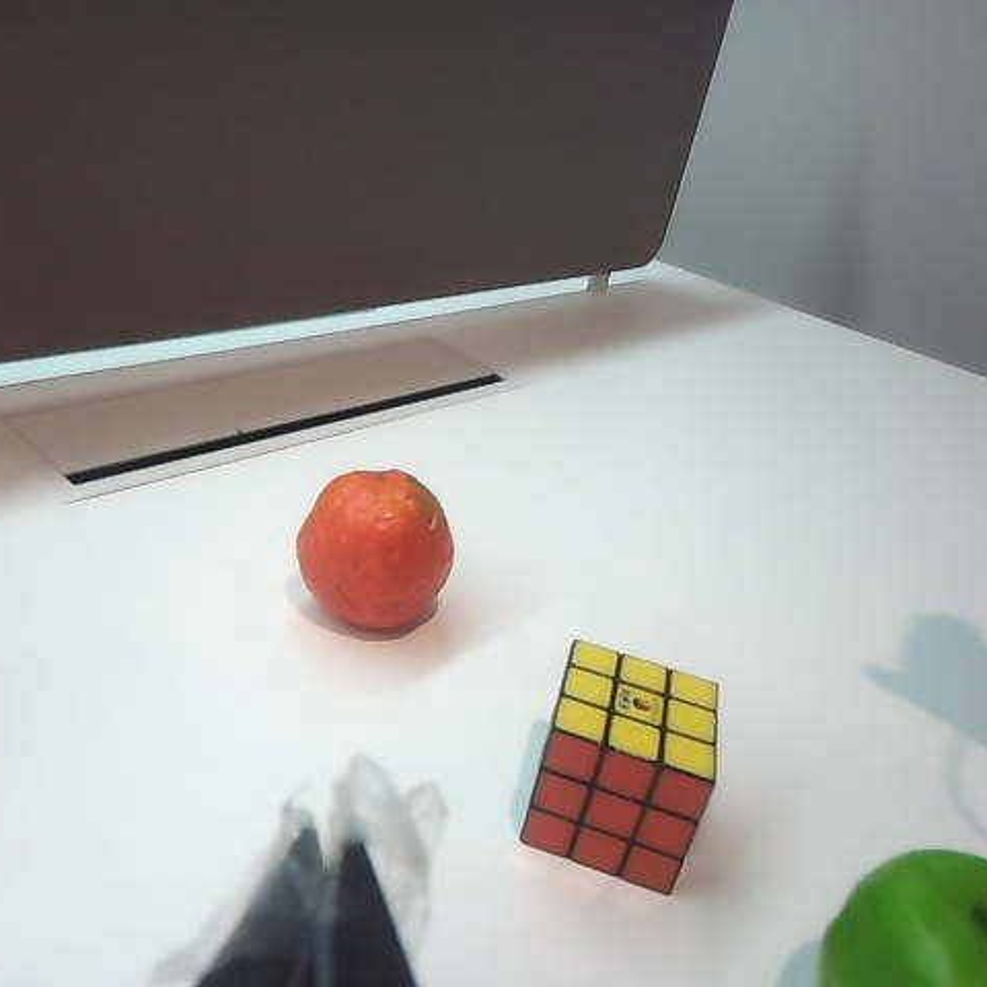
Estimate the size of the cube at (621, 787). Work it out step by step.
Actual size ≈ 7.8 cm
Edges: (597, 868), (658, 665)
Size in pixels = √((658 − 597)² + (868 − 665)²) = 212 px
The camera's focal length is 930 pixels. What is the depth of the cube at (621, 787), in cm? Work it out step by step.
Distance = focal length × actual size ÷ size in pixels = 930 × 7.8 ÷ 212 = 34.2 cm
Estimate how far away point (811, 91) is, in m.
1.199
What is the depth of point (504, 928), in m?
0.318
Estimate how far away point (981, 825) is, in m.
0.397
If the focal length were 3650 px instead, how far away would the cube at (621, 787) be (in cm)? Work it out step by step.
Distance = focal length × actual size ÷ size in pixels = 3650 × 7.8 ÷ 212 = 134.3 cm
